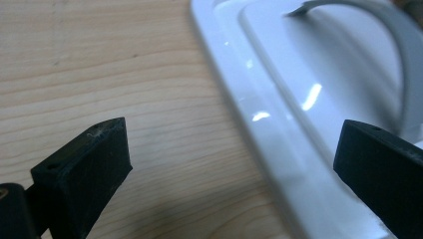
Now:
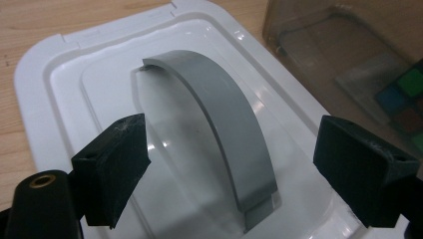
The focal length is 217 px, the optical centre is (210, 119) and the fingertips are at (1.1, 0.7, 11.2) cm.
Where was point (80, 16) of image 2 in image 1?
out of view
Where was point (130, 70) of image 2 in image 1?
[281, 13]
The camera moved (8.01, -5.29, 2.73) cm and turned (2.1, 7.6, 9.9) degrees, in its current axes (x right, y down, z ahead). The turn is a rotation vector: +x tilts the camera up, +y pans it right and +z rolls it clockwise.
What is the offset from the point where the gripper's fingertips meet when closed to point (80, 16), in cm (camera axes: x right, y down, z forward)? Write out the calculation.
In image 1: out of view, so can't triangulate
Estimated depth: about 18.8 cm
Right of the camera: about -11.4 cm
Down from the camera: about -9.0 cm
Offset = (right, down, depth) - fingertips = (-11.4, -9.0, 18.8) - (1.1, 0.7, 11.2) = (-12.5, -9.7, 7.6) cm
If I closed now, would that point be between the fingertips? no
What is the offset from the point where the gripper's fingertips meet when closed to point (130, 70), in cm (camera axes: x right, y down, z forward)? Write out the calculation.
In image 1: (281, 13)
Lens distortion: small
Without the rotation = (281, 13) rotated by (-2.1, -7.6, -9.9) degrees = (232, 18)
Disparity in x = 232 - 130 = 102 px
Pixels from centre = 232 - 210 = 22 px
Depth = (focal length * move right - pixels from centre * move ahead) / disparity = (217 * 8.01 - 22 * 2.73) / 102 = (1738.17 - 60.06) / 102 = 1678.11 / 102 = 16.5 cm
Right of the camera = (x - centre x) * depth / focal length = (130 - 210) * 16.5 / 217 = -6.1 cm
Down from the camera = (y - centre y) * depth / focal length = (70 - 119) * 16.5 / 217 = -3.7 cm
Offset = (right, down, depth) - fingertips = (-6.1, -3.7, 16.5) - (1.1, 0.7, 11.2) = (-7.2, -4.4, 5.3) cm
If I closed now, would that point be between the fingertips? no
